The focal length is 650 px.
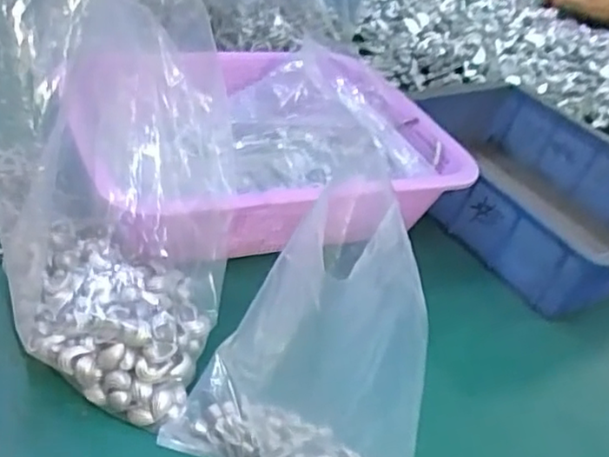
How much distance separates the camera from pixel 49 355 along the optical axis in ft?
1.167

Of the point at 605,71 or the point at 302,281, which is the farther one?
the point at 605,71

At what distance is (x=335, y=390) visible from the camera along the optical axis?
0.356 m

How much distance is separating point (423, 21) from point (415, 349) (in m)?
0.729

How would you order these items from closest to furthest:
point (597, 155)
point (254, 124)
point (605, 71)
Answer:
1. point (254, 124)
2. point (597, 155)
3. point (605, 71)

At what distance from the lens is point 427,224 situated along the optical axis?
1.966 ft

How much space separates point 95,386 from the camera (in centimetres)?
35.5

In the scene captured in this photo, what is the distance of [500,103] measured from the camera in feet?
2.349

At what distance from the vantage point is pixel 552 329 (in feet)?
1.767

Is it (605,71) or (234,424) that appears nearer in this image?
(234,424)

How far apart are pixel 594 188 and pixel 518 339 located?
220 millimetres

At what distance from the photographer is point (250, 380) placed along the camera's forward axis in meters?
0.368

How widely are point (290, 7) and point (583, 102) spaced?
329 mm

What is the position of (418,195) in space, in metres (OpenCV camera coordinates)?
(0.082, -0.023, 0.505)

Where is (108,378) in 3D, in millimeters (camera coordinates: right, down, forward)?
(-112, 86, 352)

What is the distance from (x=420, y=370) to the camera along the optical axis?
339 millimetres

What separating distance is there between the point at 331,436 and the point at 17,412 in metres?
0.190

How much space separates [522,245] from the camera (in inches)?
21.28

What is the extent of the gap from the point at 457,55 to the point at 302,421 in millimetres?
602

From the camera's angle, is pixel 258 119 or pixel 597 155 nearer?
pixel 258 119

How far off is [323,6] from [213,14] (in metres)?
0.124

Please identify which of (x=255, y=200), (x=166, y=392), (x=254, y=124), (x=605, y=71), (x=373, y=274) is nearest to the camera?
(x=373, y=274)

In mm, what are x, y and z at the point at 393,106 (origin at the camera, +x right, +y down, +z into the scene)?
(74, -105, 594)
